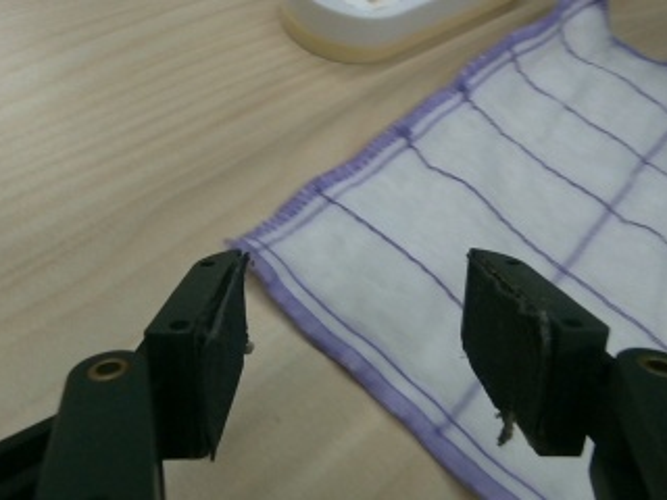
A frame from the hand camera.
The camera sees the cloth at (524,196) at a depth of 194mm.
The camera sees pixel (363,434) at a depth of 136mm.
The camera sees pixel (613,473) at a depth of 64mm.
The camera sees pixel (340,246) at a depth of 167mm.
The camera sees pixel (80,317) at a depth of 138mm.
